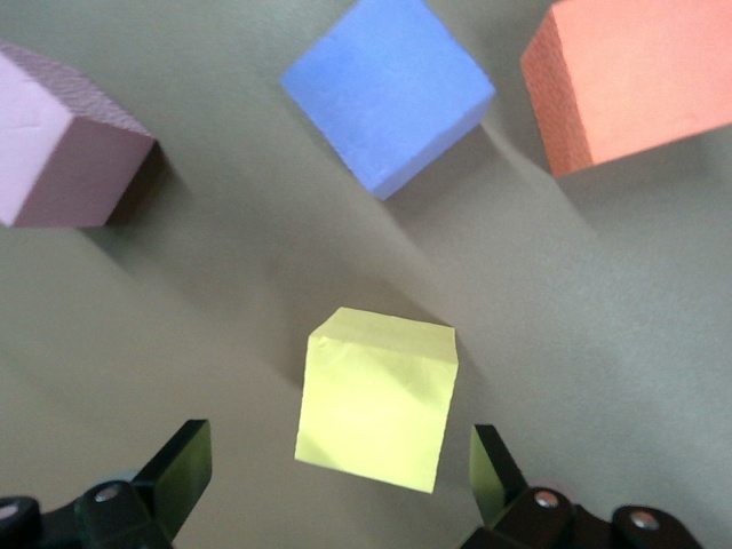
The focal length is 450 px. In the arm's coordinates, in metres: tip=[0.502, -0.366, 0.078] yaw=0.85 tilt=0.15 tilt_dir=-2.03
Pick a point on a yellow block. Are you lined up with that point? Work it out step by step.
Yellow block: at (380, 371)
Spot straight below the gripper: (354, 416)
Gap right in the image ≈ 0.012 m
Gap up in the image ≈ 0.021 m
Image right, in the arm's axes = (cos(yaw), sin(yaw)) = (cos(0.85), sin(0.85)) = (0.660, 0.751)
Image up, in the arm's axes = (-sin(yaw), cos(yaw)) = (-0.751, 0.660)
Move = gap right × image right + gap up × image up = 0.012 × (0.660, 0.751) + 0.021 × (-0.751, 0.660) = (-0.008, 0.023) m
New position = tip + move = (0.502, -0.366) + (-0.008, 0.023) = (0.494, -0.343) m
Length of the move = √((-0.008)² + 0.023²) = 0.024 m
Lined up (within 0.02 m)? 0.024 ≥ 0.02, so no
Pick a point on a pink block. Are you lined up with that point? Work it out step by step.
Pink block: at (72, 149)
Spot straight below the gripper: (354, 416)
Gap right in the image ≈ -0.131 m
Gap up in the image ≈ 0.119 m
Image right, in the arm's axes = (cos(yaw), sin(yaw)) = (cos(0.85), sin(0.85)) = (0.660, 0.751)
Image up, in the arm's axes = (-sin(yaw), cos(yaw)) = (-0.751, 0.660)
Move = gap right × image right + gap up × image up = -0.131 × (0.660, 0.751) + 0.119 × (-0.751, 0.660) = (-0.176, -0.020) m
New position = tip + move = (0.502, -0.366) + (-0.176, -0.020) = (0.326, -0.386) m
Length of the move = √((-0.176)² + (-0.020)²) = 0.177 m
Lined up (within 0.02 m)? 0.177 ≥ 0.02, so no
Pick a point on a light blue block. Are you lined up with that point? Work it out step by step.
Light blue block: at (387, 85)
Spot straight below the gripper: (354, 416)
Gap right in the image ≈ 0.016 m
Gap up in the image ≈ 0.135 m
Image right, in the arm's axes = (cos(yaw), sin(yaw)) = (cos(0.85), sin(0.85)) = (0.660, 0.751)
Image up, in the arm's axes = (-sin(yaw), cos(yaw)) = (-0.751, 0.660)
Move = gap right × image right + gap up × image up = 0.016 × (0.660, 0.751) + 0.135 × (-0.751, 0.660) = (-0.091, 0.101) m
New position = tip + move = (0.502, -0.366) + (-0.091, 0.101) = (0.411, -0.265) m
Length of the move = √((-0.091)² + 0.101²) = 0.136 m
Lined up (within 0.02 m)? 0.136 ≥ 0.02, so no
